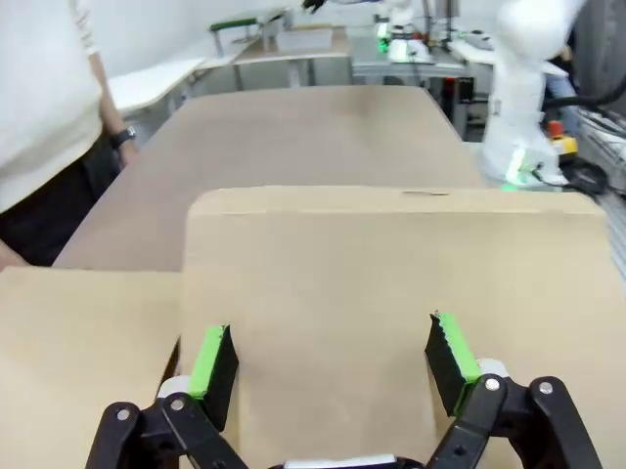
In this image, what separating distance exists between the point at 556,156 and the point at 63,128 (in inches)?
38.07

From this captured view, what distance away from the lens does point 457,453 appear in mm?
67

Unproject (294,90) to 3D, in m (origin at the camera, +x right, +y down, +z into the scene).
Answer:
(-0.044, -0.367, 0.818)

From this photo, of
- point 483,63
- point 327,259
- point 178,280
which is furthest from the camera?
point 483,63

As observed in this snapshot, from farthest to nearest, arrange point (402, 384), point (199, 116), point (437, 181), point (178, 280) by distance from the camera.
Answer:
1. point (199, 116)
2. point (437, 181)
3. point (178, 280)
4. point (402, 384)

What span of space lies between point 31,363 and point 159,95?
0.986 m

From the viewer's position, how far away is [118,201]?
483 mm

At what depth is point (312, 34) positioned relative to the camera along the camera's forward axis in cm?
143.8

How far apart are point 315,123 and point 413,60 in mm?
1240

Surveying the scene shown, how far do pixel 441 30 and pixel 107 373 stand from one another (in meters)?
2.556

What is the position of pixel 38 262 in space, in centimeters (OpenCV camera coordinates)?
(-47.3, 3.9, 48.2)

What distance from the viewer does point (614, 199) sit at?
0.654 meters

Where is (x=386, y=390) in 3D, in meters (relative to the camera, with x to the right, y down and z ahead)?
(0.030, 0.062, 0.135)

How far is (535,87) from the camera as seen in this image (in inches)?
22.73

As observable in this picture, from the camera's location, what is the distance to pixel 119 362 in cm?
18.0

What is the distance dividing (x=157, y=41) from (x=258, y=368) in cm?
286.8

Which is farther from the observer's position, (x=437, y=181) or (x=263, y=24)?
(x=263, y=24)

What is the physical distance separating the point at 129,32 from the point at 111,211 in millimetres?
2233

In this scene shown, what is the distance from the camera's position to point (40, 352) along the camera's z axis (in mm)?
183

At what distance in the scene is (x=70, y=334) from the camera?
0.196 meters

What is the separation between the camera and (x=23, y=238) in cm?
44.7

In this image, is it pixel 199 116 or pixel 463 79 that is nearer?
pixel 199 116
